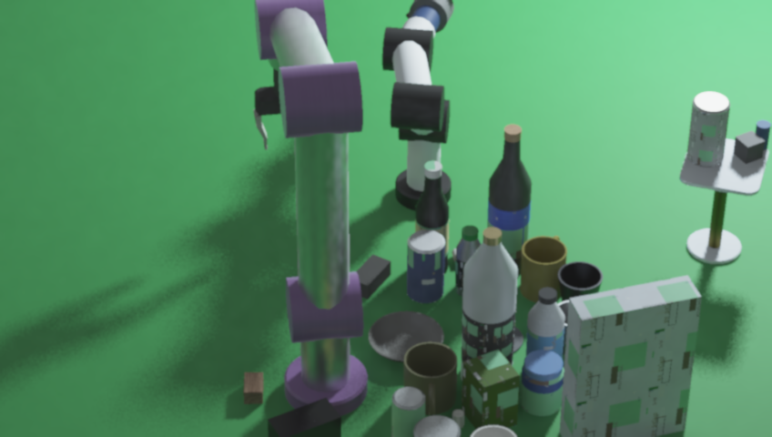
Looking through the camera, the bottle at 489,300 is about 342 centimeters away.
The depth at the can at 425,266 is 367 centimeters.
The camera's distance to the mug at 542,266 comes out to 368 centimeters.
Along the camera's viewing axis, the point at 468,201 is 396 centimeters out.
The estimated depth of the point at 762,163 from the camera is 373 centimeters.
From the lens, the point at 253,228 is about 389 centimeters away.
